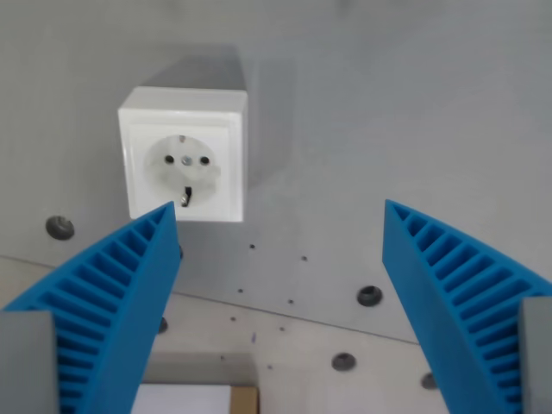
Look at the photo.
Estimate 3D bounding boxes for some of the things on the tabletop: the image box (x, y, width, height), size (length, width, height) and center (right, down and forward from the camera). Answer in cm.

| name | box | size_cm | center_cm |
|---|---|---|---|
| white power socket | [119, 86, 129, 136] | [6.1, 6.0, 5.0] | [-4.7, -3.1, 29.0] |

